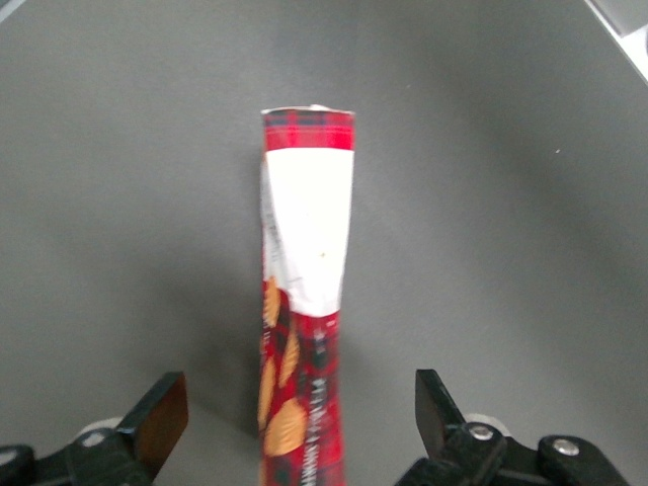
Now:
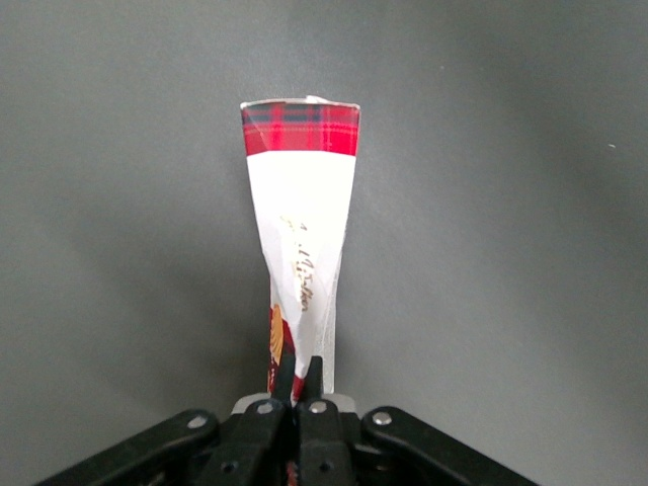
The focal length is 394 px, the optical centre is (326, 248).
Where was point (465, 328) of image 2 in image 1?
[436, 315]
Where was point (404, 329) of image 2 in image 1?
[383, 317]
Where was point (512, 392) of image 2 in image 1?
[481, 370]
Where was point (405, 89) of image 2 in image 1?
[377, 105]
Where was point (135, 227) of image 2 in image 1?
[139, 232]
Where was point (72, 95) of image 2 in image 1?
[81, 116]
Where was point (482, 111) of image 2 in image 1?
[445, 123]
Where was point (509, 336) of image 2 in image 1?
[476, 321]
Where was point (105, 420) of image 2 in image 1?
[115, 408]
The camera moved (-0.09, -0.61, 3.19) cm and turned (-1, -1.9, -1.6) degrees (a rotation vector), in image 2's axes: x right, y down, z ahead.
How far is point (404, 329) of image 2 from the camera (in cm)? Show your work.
Same point in image 1: (383, 317)
Lens distortion: small
With the camera's turn undone = (383, 317) rotated by (1, 1.9, 1.6) degrees = (394, 312)
Disparity in y = 312 - 329 = -17 px
Pixels from centre = 312 - 248 = 64 px
Depth = (focal length * move down - pixels from centre * move ahead) / disparity = (394 * (-0.61) - 64 * 3.19) / (-17) = (-240.34 - 204.16) / (-17) = -444.5 / (-17) = 26.1 cm
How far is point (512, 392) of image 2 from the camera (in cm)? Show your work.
Same point in image 1: (481, 370)
Lens distortion: small
With the camera's turn undone = (481, 370) rotated by (1, 1.9, 1.6) degrees = (492, 369)
Disparity in y = 369 - 392 = -23 px
Pixels from centre = 369 - 248 = 121 px
Depth = (focal length * move down - pixels from centre * move ahead) / disparity = (394 * (-0.61) - 121 * 3.19) / (-23) = (-240.34 - 385.99) / (-23) = -626.33 / (-23) = 27.2 cm
